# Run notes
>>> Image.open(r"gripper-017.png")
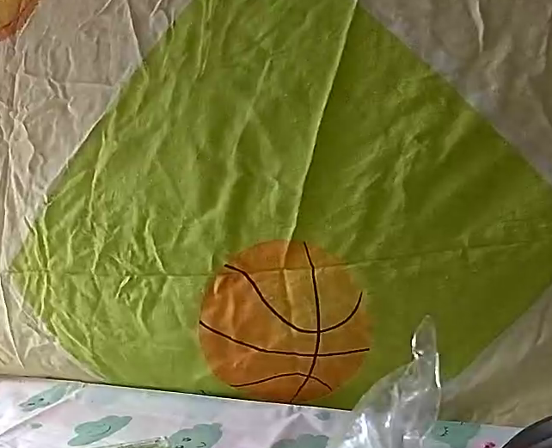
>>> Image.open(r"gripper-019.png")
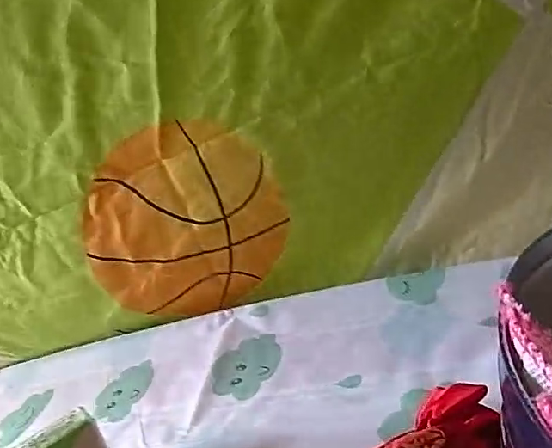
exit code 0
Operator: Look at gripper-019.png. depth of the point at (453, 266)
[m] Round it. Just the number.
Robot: 0.36
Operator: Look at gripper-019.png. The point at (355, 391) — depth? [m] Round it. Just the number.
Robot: 0.26
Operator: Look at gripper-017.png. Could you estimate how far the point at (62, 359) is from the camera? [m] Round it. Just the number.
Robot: 0.52
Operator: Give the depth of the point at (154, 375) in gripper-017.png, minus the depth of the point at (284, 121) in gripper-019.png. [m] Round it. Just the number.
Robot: 0.16
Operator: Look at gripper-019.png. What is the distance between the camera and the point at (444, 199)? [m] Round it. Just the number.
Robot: 0.35
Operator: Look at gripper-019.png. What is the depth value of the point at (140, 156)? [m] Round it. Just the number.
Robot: 0.34
